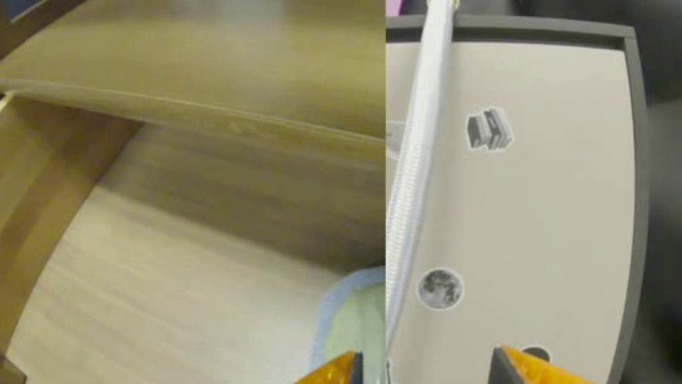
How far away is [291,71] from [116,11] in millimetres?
152

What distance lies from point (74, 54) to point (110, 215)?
126mm

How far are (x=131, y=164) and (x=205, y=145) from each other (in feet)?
0.19

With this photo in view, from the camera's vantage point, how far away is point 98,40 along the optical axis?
152 mm

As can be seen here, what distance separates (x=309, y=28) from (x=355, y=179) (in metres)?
0.13

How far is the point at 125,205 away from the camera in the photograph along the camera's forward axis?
23.7cm

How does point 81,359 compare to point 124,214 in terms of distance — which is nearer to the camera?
point 81,359

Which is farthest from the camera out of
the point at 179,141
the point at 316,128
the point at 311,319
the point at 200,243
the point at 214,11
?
the point at 179,141

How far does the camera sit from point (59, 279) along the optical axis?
7.87 inches

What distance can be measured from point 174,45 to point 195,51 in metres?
0.01

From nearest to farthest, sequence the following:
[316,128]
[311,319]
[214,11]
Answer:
[316,128], [214,11], [311,319]

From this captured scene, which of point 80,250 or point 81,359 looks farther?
point 80,250

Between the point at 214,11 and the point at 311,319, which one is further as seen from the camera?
the point at 311,319

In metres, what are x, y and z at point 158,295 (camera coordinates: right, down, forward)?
(-0.102, 0.063, 0.197)

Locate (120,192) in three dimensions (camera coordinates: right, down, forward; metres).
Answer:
(-0.151, 0.000, 0.244)

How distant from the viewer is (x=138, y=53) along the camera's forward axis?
5.23 inches

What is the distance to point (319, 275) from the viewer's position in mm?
204

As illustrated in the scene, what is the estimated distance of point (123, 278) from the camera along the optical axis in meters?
0.20

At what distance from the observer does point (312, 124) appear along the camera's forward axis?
9.4cm

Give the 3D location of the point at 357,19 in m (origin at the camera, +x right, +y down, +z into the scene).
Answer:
(0.004, -0.069, 0.130)

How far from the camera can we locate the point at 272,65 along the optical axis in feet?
0.37

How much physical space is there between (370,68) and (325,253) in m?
0.13

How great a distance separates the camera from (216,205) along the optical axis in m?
0.23
